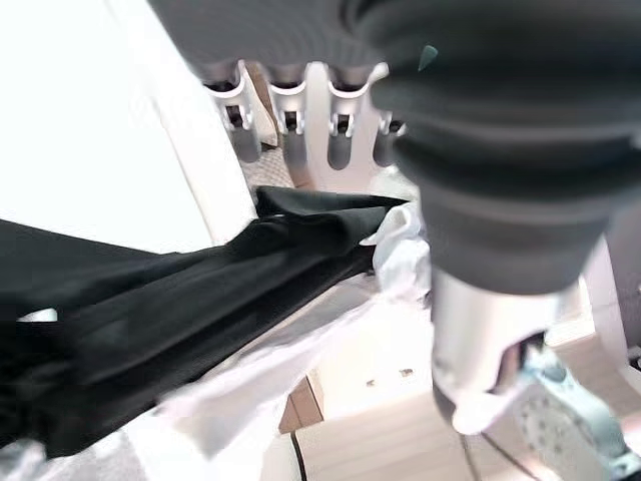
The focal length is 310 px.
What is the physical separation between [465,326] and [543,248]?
0.119ft

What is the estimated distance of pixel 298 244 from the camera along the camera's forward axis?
258 millimetres

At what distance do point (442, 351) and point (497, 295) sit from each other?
0.035m

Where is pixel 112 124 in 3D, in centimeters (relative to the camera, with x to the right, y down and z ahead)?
(-44.8, -27.7, 64.3)

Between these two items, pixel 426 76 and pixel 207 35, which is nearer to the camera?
pixel 426 76

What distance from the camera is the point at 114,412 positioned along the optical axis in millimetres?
246

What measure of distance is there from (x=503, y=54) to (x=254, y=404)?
0.312 metres

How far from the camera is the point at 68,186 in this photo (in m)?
0.474

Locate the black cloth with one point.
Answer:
(180,311)

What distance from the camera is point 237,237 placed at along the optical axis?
10.55 inches

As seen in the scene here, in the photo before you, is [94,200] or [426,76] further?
[94,200]

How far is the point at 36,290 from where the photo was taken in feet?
0.902

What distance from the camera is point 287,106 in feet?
0.500

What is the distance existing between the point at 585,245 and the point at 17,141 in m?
0.606

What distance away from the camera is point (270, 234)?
0.259 m

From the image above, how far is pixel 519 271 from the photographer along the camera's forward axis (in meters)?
0.073

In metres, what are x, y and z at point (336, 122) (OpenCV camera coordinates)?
(0.004, -0.070, 0.160)

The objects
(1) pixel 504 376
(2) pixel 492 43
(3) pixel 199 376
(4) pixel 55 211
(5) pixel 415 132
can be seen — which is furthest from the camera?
(4) pixel 55 211
